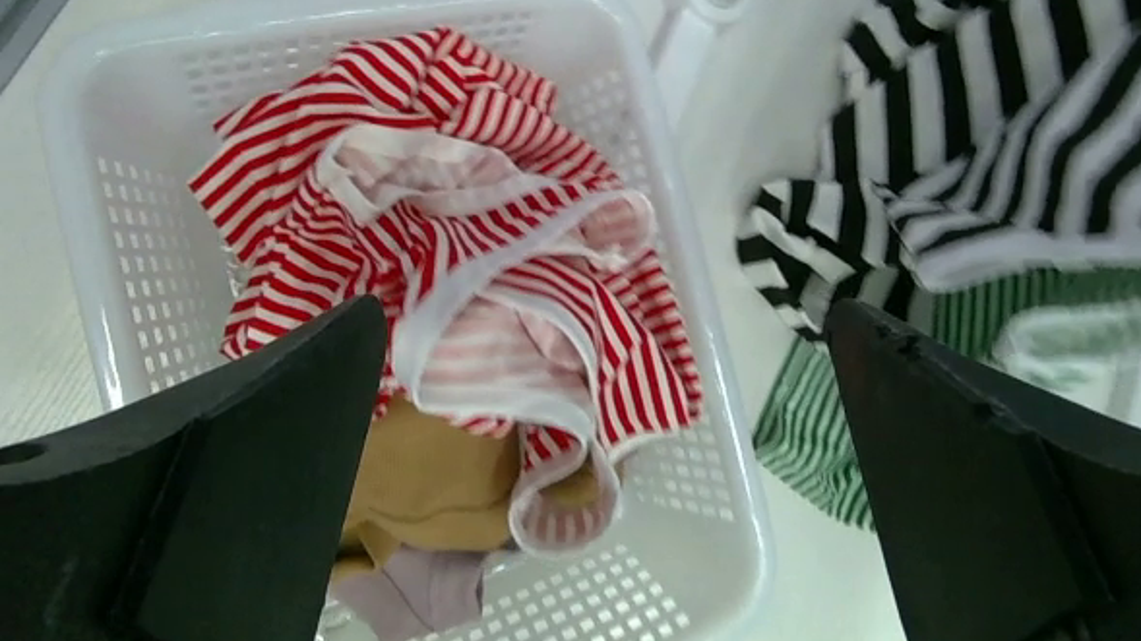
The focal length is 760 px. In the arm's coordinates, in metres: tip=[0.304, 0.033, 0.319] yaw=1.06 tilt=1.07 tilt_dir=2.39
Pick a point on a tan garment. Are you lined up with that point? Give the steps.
Tan garment: at (432, 487)
Where the gripper would land if lowered vertically: (456, 314)
Error right in the picture ≈ 0.007 m, after correcting for the viewing angle (in raw pixels, the point is left of the landing spot)
Error up in the picture ≈ -0.074 m
Picture right, in the arm's axes = (cos(yaw), sin(yaw)) = (cos(1.06), sin(1.06)) = (0.489, 0.872)
Picture up, in the arm's axes = (-sin(yaw), cos(yaw)) = (-0.872, 0.489)
Move = error right × picture right + error up × picture up = 0.007 × (0.489, 0.872) + (-0.074) × (-0.872, 0.489) = (0.068, -0.030) m
New position = tip + move = (0.304, 0.033) + (0.068, -0.030) = (0.372, 0.003) m
Distance to move = √(0.068² + (-0.030)²) = 0.074 m
Lined up (within 0.02 m)? 0.074 ≥ 0.02, so no
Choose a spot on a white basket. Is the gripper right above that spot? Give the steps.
White basket: at (136, 93)
Where the gripper would land if lowered vertically: (456, 314)
Error right in the picture ≈ -0.124 m
Error up in the picture ≈ 0.090 m
Picture right, in the arm's axes = (cos(yaw), sin(yaw)) = (cos(1.06), sin(1.06)) = (0.489, 0.872)
Picture up, in the arm's axes = (-sin(yaw), cos(yaw)) = (-0.872, 0.489)
Move = error right × picture right + error up × picture up = -0.124 × (0.489, 0.872) + 0.090 × (-0.872, 0.489) = (-0.139, -0.064) m
New position = tip + move = (0.304, 0.033) + (-0.139, -0.064) = (0.165, -0.031) m
Distance to move = √((-0.139)² + (-0.064)²) = 0.153 m
Lined up (within 0.02 m)? 0.153 ≥ 0.02, so no
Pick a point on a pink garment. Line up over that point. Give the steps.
Pink garment: at (429, 593)
Where the gripper would land if lowered vertically: (456, 314)
Error right in the picture ≈ 0.019 m, after correcting for the viewing angle (in raw pixels, the point is left of the landing spot)
Error up in the picture ≈ -0.137 m
Picture right, in the arm's axes = (cos(yaw), sin(yaw)) = (cos(1.06), sin(1.06)) = (0.489, 0.872)
Picture up, in the arm's axes = (-sin(yaw), cos(yaw)) = (-0.872, 0.489)
Move = error right × picture right + error up × picture up = 0.019 × (0.489, 0.872) + (-0.137) × (-0.872, 0.489) = (0.129, -0.050) m
New position = tip + move = (0.304, 0.033) + (0.129, -0.050) = (0.433, -0.017) m
Distance to move = √(0.129² + (-0.050)²) = 0.138 m
Lined up to begin with (within 0.02 m)? 0.138 ≥ 0.02, so no
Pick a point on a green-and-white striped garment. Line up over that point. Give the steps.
Green-and-white striped garment: at (802, 442)
Where the gripper would land if lowered vertically: (456, 314)
Error right in the picture ≈ 0.275 m
Error up in the picture ≈ -0.080 m
Picture right, in the arm's axes = (cos(yaw), sin(yaw)) = (cos(1.06), sin(1.06)) = (0.489, 0.872)
Picture up, in the arm's axes = (-sin(yaw), cos(yaw)) = (-0.872, 0.489)
Move = error right × picture right + error up × picture up = 0.275 × (0.489, 0.872) + (-0.080) × (-0.872, 0.489) = (0.204, 0.201) m
New position = tip + move = (0.304, 0.033) + (0.204, 0.201) = (0.508, 0.234) m
Distance to move = √(0.204² + 0.201²) = 0.286 m
Lined up to begin with (within 0.02 m)? 0.286 ≥ 0.02, so no
